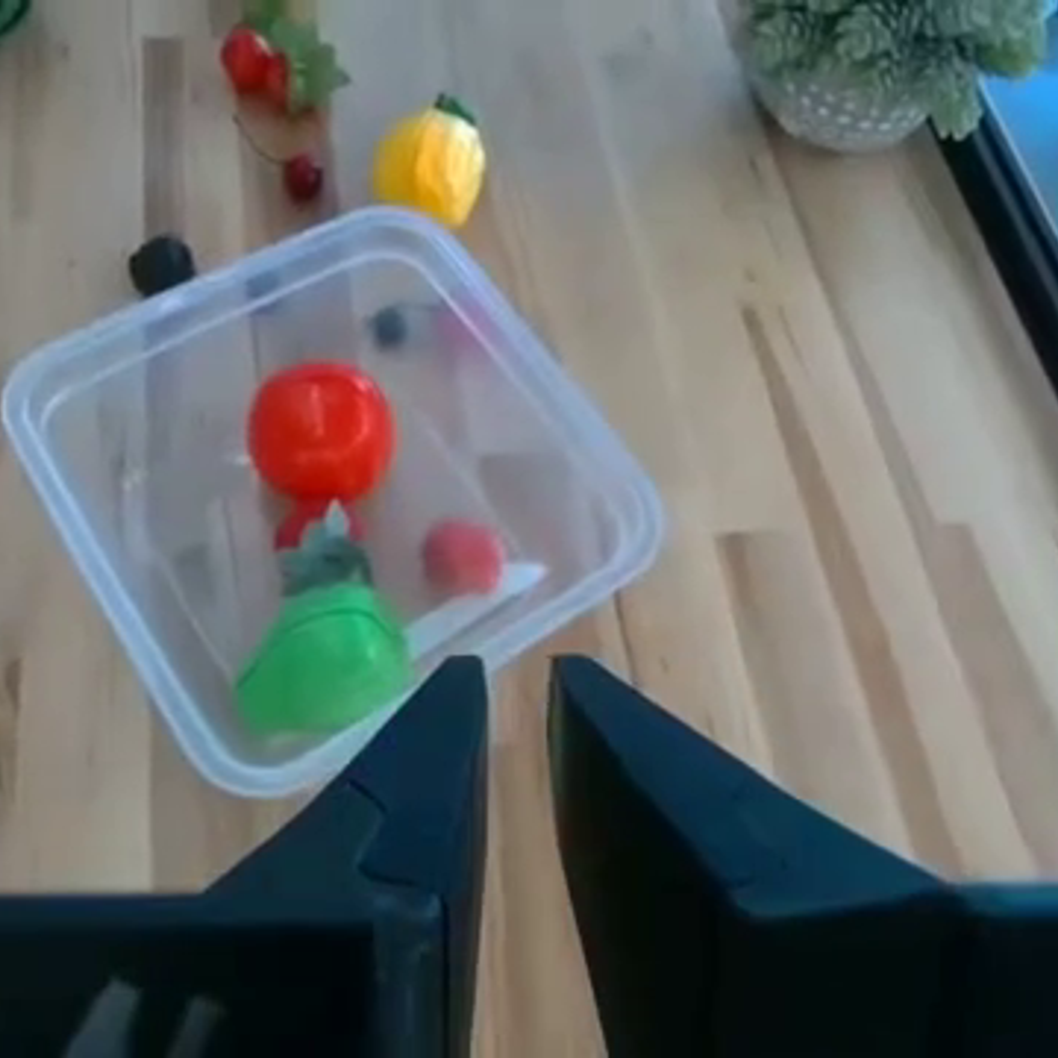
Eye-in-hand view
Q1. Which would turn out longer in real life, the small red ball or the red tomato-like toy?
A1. the red tomato-like toy

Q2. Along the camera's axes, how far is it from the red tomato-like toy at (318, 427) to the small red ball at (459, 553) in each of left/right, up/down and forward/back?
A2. 5.1 centimetres right, 4.5 centimetres down, 3.0 centimetres forward

